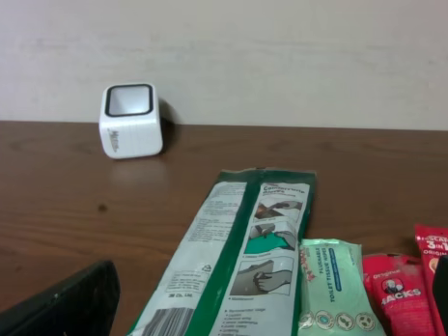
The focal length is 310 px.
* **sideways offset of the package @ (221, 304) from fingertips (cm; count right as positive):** -4.1
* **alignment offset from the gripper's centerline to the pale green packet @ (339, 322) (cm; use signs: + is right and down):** (+5.0, +12.4)
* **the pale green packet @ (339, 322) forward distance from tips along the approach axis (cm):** 9.2
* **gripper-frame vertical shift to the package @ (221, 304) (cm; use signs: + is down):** +12.9
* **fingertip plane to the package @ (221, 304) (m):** 0.112
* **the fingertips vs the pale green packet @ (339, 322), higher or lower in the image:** higher
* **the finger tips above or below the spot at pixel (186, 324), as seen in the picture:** above
